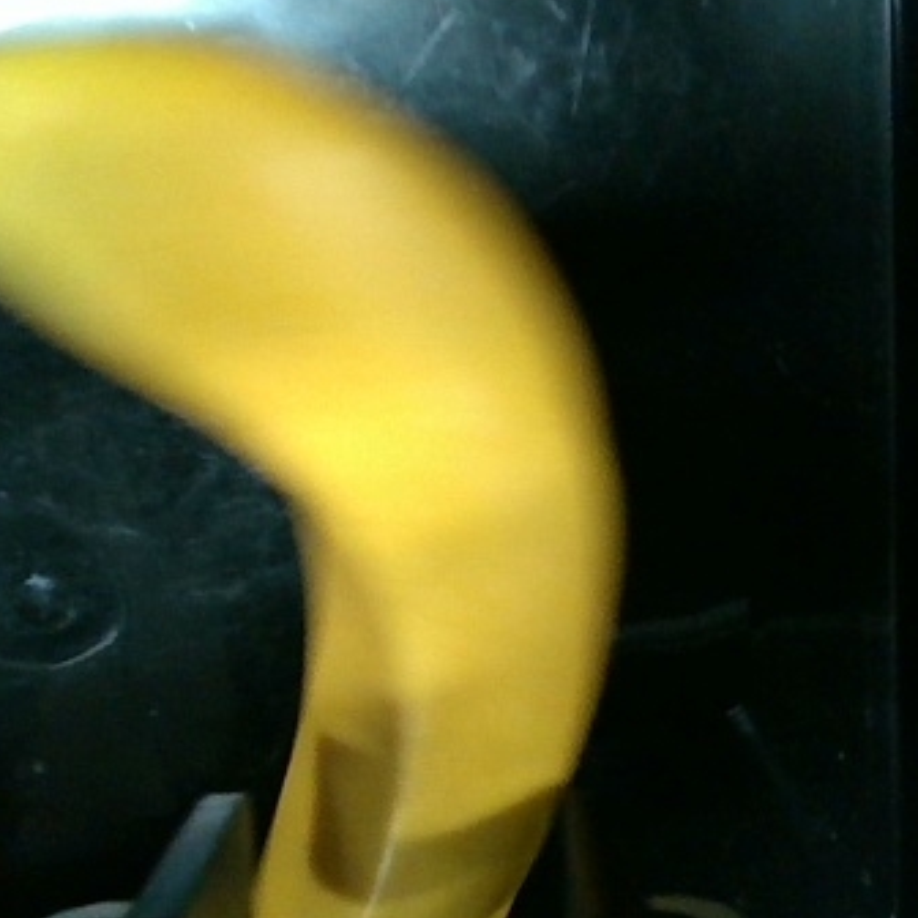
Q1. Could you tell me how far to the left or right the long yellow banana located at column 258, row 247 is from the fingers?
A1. 0.012 m to the left.

